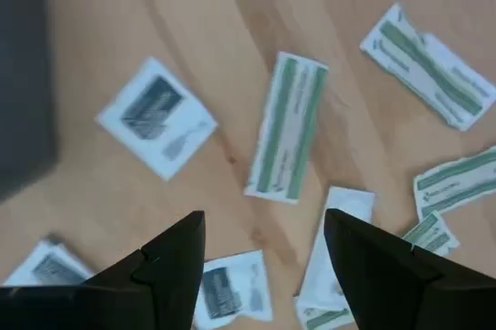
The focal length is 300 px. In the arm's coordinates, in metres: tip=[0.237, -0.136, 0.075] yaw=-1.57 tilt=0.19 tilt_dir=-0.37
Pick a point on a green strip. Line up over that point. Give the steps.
Green strip: pixel (286, 126)
Spot straight below the gripper: (243, 175)
Gap right in the image ~ 0.026 m
Gap up in the image ~ 0.031 m
Image right, in the arm's axes = (cos(yaw), sin(yaw)) = (cos(-1.57), sin(-1.57)) = (0.001, -1.000)
Image up, in the arm's axes = (-sin(yaw), cos(yaw)) = (1.000, 0.001)
Move = gap right * image right + gap up * image up = 0.026 * (0.001, -1.000) + 0.031 * (1.000, 0.001) = (0.031, -0.026) m
Goal = tip + move = (0.237, -0.136) + (0.031, -0.026) = (0.268, -0.162) m
Distance to move = sqrt(0.031**2 + (-0.026)**2) = 0.040 m
Lined up before moving (within 0.02 m)? 0.040 >= 0.02, so no
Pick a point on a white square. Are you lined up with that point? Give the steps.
White square: pixel (157, 117)
Spot straight below the gripper: (243, 175)
Gap right in the image ~ -0.053 m
Gap up in the image ~ 0.037 m
Image right, in the arm's axes = (cos(yaw), sin(yaw)) = (cos(-1.57), sin(-1.57)) = (0.001, -1.000)
Image up, in the arm's axes = (-sin(yaw), cos(yaw)) = (1.000, 0.001)
Move = gap right * image right + gap up * image up = -0.053 * (0.001, -1.000) + 0.037 * (1.000, 0.001) = (0.037, 0.053) m
Goal = tip + move = (0.237, -0.136) + (0.037, 0.053) = (0.274, -0.083) m
Distance to move = sqrt(0.037**2 + 0.053**2) = 0.065 m
Lined up (within 0.02 m)? 0.065 >= 0.02, so no
